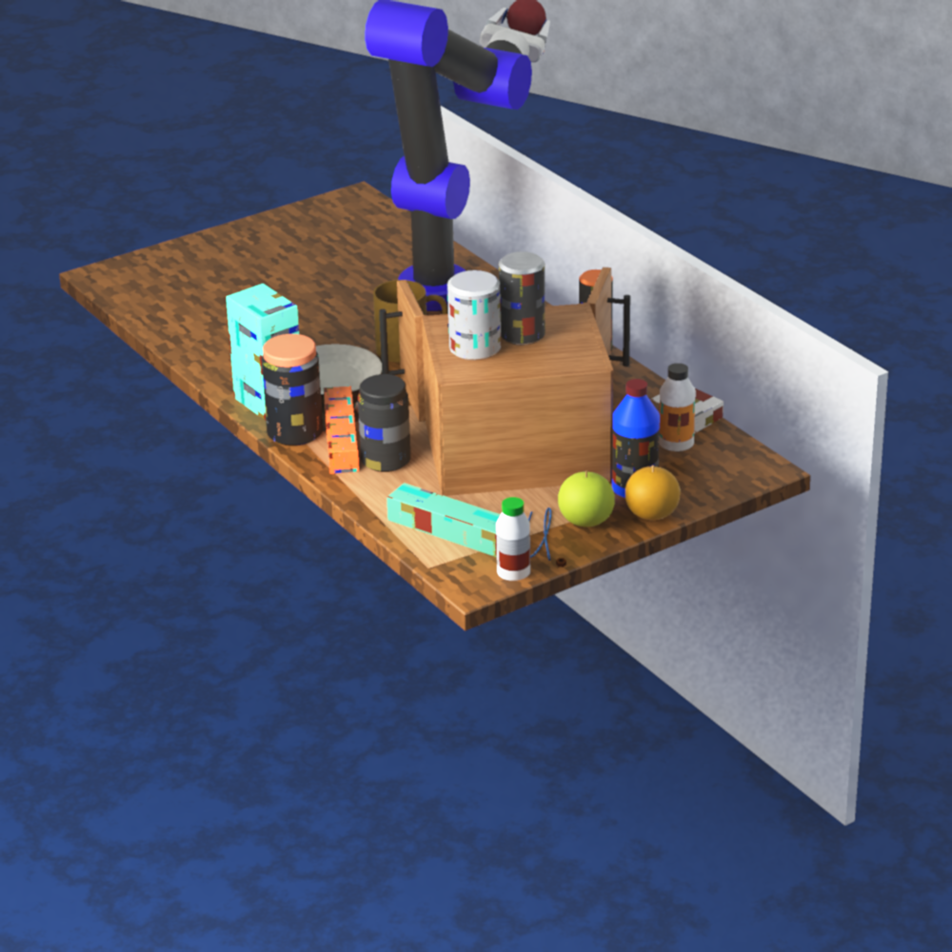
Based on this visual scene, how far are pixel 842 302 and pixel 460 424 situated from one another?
87.00 inches

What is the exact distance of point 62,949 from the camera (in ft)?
12.921

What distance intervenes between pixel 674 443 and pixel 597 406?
186mm

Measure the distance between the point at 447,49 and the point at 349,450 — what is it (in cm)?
67.3

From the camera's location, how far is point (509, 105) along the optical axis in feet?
13.394

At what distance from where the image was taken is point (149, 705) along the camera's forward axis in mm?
4461

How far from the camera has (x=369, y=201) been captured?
4532mm

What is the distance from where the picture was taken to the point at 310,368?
376.8 centimetres

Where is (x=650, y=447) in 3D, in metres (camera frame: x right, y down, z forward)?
(0.249, -0.040, 3.646)

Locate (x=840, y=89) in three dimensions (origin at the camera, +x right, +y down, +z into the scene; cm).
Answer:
(87.9, -93.2, 618.2)

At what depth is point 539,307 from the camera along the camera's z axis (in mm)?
3673

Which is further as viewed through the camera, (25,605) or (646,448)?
(25,605)

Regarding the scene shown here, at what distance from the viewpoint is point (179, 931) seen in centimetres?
396.8

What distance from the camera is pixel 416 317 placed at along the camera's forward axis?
148.86 inches

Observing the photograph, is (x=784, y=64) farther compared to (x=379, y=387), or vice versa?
(x=784, y=64)

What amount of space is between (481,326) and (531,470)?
227 millimetres

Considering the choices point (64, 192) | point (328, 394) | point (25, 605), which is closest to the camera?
point (328, 394)
